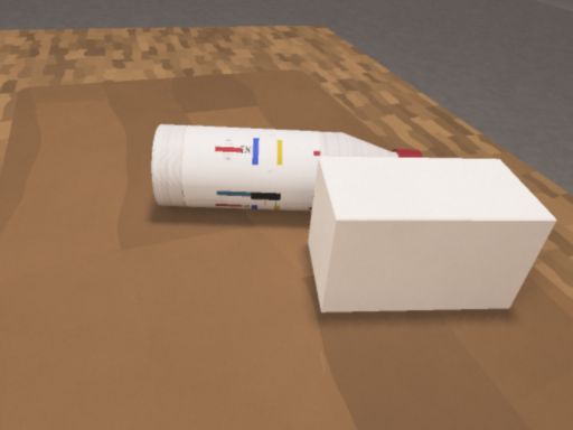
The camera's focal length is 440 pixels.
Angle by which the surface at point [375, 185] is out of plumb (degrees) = 90
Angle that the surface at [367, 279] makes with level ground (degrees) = 90
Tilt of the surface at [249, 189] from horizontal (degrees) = 88
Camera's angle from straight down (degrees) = 54
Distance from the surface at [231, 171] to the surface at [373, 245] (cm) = 9
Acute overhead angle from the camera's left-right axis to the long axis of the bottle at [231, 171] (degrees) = 2
